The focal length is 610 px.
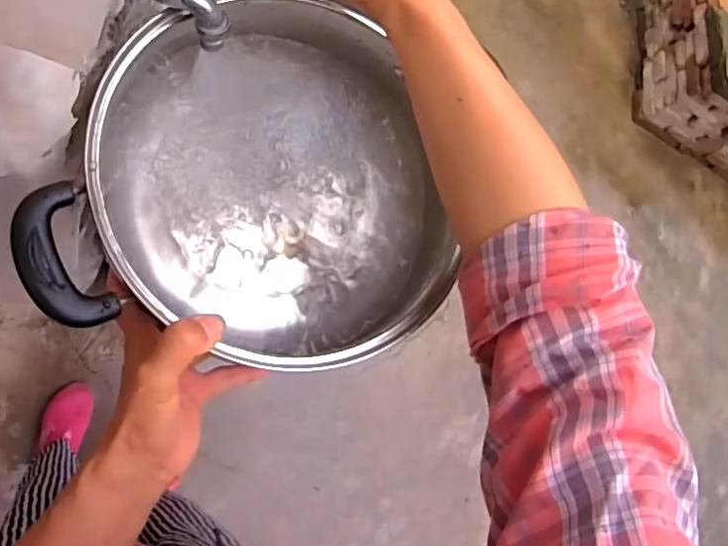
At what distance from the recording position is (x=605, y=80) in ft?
6.797

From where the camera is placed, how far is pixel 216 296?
42.7 centimetres

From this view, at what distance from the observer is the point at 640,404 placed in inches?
9.53

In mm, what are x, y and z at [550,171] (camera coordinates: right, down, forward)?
(95, -47, 294)

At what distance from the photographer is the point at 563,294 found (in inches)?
10.61

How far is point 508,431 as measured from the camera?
0.944 ft

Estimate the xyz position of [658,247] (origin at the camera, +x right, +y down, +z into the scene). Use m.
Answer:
(1.087, -0.058, 2.059)

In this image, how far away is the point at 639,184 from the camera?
6.752ft

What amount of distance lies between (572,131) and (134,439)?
1.942m

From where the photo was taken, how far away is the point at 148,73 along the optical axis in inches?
15.76

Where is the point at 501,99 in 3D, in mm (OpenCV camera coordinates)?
(73, -86, 300)

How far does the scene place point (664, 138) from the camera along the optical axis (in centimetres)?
217.1

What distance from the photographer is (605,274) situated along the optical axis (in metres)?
0.270
